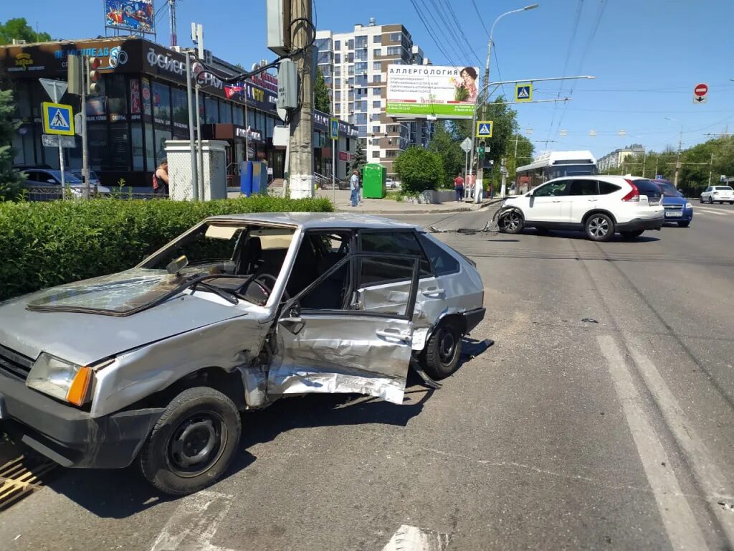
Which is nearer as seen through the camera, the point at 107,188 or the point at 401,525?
the point at 401,525

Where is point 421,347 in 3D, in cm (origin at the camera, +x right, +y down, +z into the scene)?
(47, 62, 463)

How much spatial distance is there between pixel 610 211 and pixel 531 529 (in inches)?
553

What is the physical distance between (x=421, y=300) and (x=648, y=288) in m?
6.14

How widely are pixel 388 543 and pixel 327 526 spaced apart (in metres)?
0.34

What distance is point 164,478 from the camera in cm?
294

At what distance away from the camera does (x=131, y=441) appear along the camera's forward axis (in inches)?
107

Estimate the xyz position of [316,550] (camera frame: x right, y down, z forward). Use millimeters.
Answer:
(-247, 1342, 2635)

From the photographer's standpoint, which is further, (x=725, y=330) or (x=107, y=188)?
(x=107, y=188)

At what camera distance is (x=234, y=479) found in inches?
128

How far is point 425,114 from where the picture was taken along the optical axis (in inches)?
1774

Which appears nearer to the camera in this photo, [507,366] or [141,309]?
[141,309]

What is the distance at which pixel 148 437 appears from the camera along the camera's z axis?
2.82 m

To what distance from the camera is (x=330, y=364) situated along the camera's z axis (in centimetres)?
371

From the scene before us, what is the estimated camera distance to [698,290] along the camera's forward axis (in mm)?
8953

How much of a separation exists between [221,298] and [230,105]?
121ft

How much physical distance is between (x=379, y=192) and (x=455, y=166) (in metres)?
19.6

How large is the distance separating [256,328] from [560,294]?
6574 millimetres

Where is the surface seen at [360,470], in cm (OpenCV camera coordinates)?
(-4, 122, 338)

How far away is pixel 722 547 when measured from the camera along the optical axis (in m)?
2.69

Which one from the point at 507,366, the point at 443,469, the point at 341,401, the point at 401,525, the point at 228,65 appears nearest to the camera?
the point at 401,525

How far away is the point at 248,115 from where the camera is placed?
129 ft

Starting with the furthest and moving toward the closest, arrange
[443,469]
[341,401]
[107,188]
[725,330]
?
[107,188]
[725,330]
[341,401]
[443,469]
